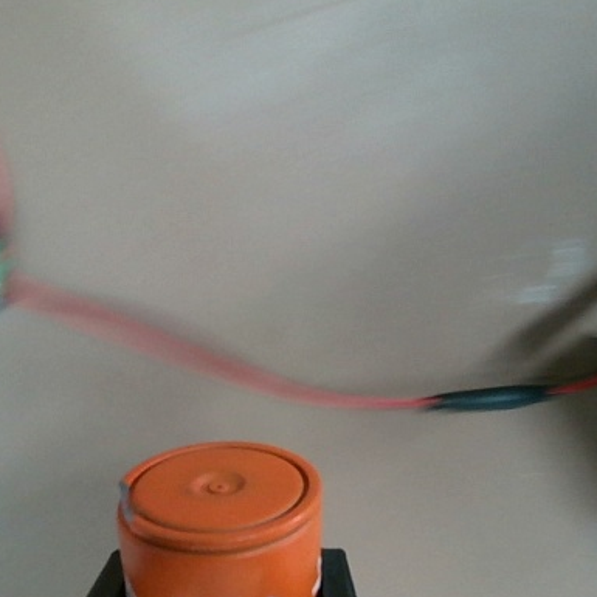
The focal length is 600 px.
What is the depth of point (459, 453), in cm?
28.7
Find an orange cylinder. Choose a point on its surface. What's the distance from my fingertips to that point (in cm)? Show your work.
Where the fingertips would meet: at (229, 581), depth: about 16.4 cm
Orange cylinder: at (219, 518), depth: about 11.9 cm
Ahead = object depth - fingertip depth = 11.9 - 16.4 = -4.5 cm
Right of the fingertips: about 0.1 cm
Down from the fingertips: about -3.0 cm
Distance = sqrt(ahead^2 + right^2 + down^2) = sqrt((-4.5)^2 + 0.1^2 + (-3.0)^2) = 5.4 cm
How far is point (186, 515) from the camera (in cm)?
12.0
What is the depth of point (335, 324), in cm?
26.4
